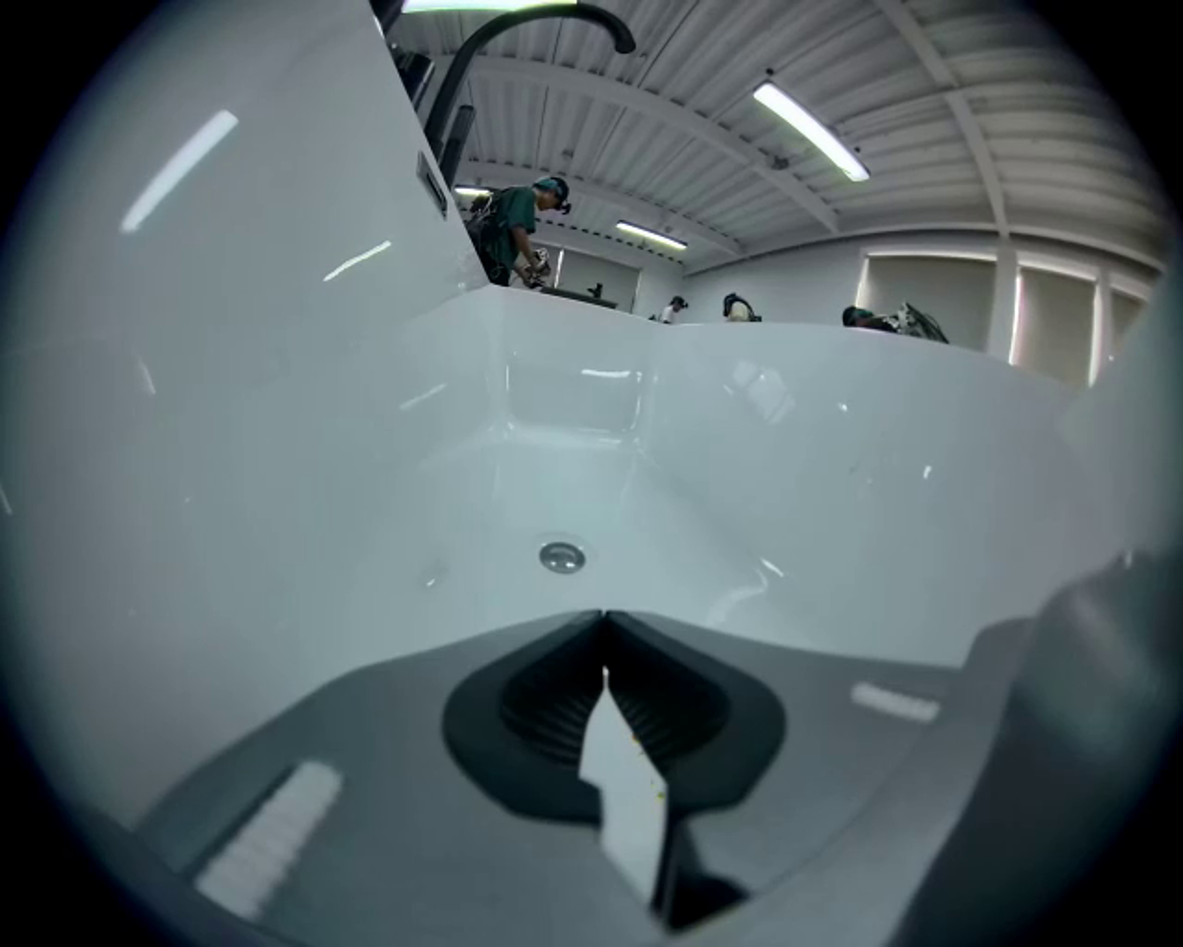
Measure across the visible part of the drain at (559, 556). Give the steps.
Actual size ≈ 6.5 cm
Edges: (540, 550), (582, 564)
Apparent size = √((582 − 540)² + (564 − 550)²) = 44 px
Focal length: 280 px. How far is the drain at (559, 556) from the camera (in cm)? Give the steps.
Distance from the camera = focal length × actual size ÷ apparent size = 280 × 6.5 ÷ 44 = 41.4 cm
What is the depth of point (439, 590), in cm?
29.0
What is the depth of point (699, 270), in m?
4.650
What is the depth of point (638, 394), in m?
0.927
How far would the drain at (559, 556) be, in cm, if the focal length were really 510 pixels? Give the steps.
Distance from the camera = focal length × actual size ÷ apparent size = 510 × 6.5 ÷ 44 = 75.3 cm
